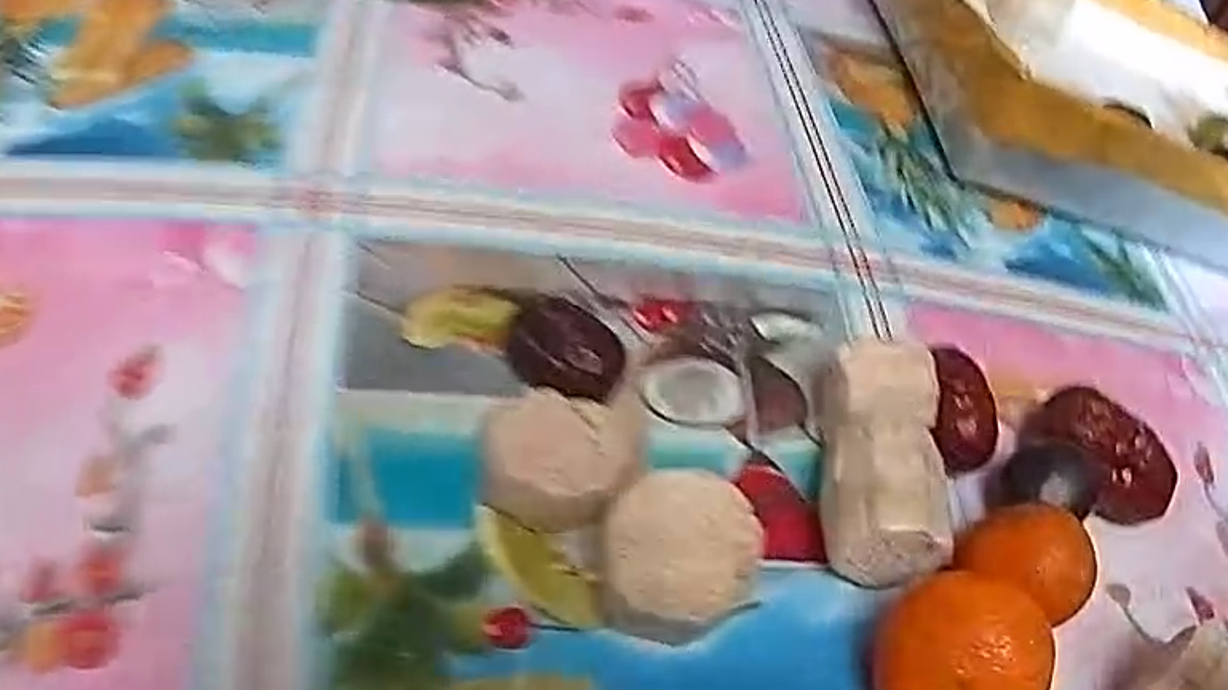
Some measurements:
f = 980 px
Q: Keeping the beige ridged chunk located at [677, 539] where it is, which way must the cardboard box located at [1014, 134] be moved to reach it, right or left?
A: left
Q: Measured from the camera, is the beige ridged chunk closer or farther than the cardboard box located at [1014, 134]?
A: closer
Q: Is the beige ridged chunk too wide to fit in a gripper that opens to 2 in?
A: no
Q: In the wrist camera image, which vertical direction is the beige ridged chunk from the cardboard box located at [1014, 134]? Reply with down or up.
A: down
